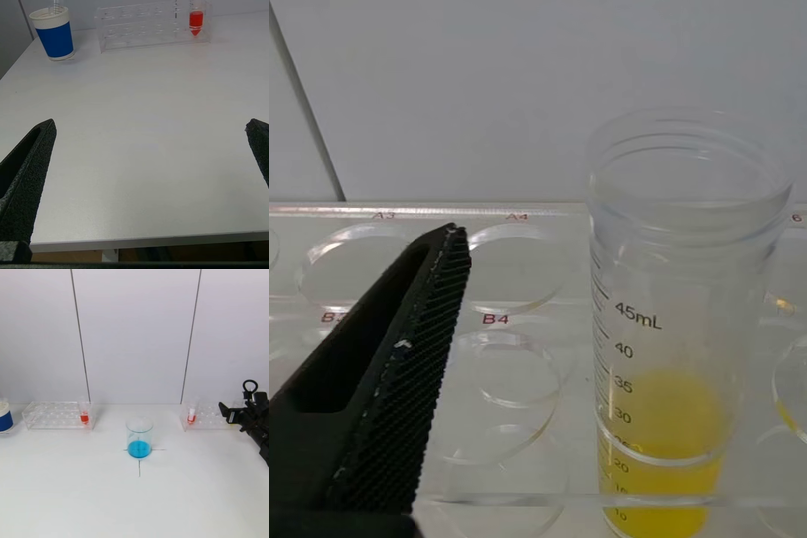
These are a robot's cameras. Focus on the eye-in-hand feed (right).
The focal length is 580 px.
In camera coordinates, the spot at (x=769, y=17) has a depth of 208 millimetres.
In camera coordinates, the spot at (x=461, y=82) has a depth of 242 millimetres.
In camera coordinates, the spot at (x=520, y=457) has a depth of 174 millimetres.
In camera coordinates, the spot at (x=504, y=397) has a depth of 189 millimetres.
